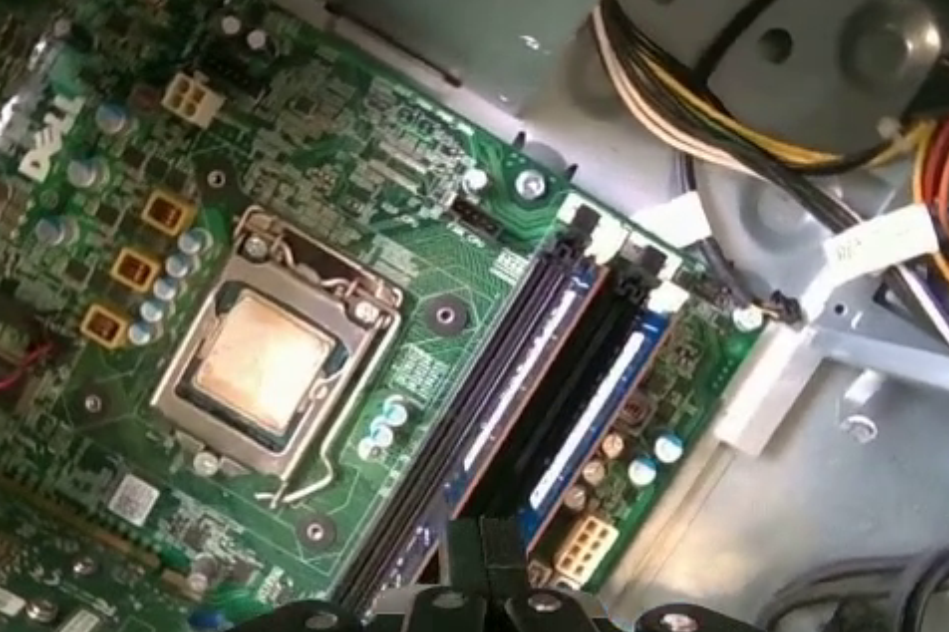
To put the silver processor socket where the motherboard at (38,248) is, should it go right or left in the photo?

left

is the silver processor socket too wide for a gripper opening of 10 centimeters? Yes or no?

no

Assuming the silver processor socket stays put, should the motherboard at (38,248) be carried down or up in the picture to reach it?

down

